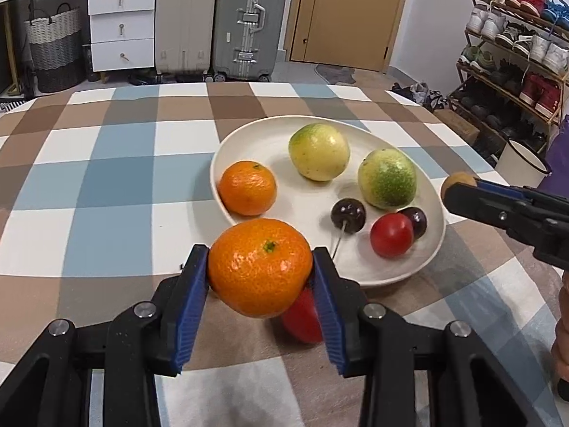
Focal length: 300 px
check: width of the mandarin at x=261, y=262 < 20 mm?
no
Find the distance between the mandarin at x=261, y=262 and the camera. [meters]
0.103 m
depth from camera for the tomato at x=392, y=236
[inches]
8.5 in
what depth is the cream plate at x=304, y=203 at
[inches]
10.7 in
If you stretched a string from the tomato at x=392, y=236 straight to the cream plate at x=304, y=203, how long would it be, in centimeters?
8.8 cm
